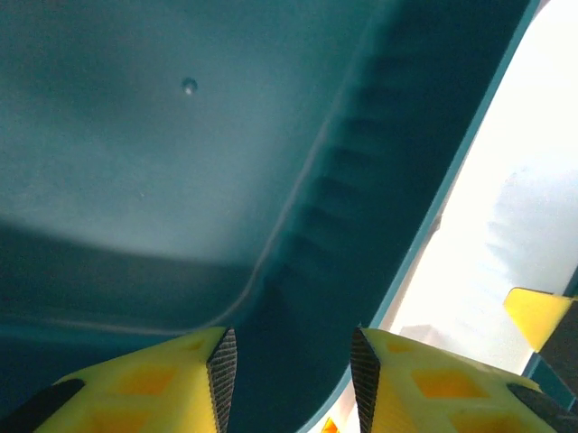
camera-to-point at (358, 221) distance = 5.8 inches
the point at (483, 374) depth (from camera) = 2.5 inches
distance camera to the point at (439, 49) = 5.6 inches
nearer to lens (the point at (217, 345) / the point at (67, 353)) = the point at (217, 345)
the point at (475, 41) camera depth = 5.2 inches
camera depth of the point at (79, 170) = 4.9 inches
